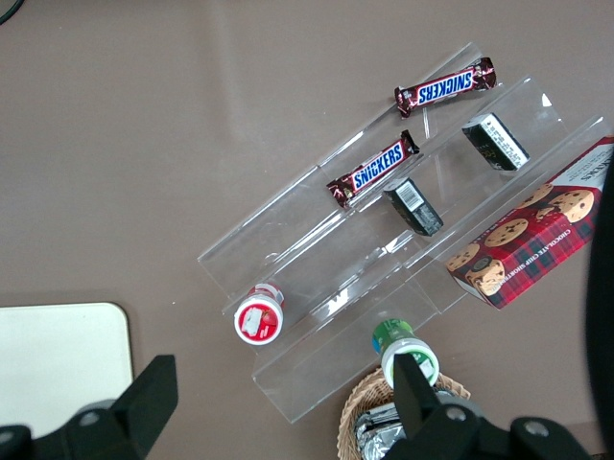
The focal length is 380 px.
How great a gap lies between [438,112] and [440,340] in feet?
1.147

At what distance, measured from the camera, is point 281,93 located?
562mm

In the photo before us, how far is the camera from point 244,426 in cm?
61.0

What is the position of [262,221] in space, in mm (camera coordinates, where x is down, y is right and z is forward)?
(-8, -76, 574)

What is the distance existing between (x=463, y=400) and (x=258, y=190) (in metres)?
0.437

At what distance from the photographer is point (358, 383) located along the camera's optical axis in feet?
1.943

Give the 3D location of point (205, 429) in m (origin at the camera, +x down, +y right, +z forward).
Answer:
(0.324, -0.171, 0.610)

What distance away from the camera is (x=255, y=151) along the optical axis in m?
0.571

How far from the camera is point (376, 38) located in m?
0.557

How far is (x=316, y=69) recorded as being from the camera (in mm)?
560

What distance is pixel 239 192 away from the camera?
574 millimetres

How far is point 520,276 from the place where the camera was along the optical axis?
35.9 centimetres

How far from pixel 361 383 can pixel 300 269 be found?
195 mm

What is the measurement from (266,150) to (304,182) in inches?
2.95

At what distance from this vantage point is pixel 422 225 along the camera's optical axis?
17.14 inches

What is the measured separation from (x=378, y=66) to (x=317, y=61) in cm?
9.1

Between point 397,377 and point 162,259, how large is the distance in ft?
1.708

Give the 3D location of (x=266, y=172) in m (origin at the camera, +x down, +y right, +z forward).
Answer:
(-0.083, -0.070, 0.573)
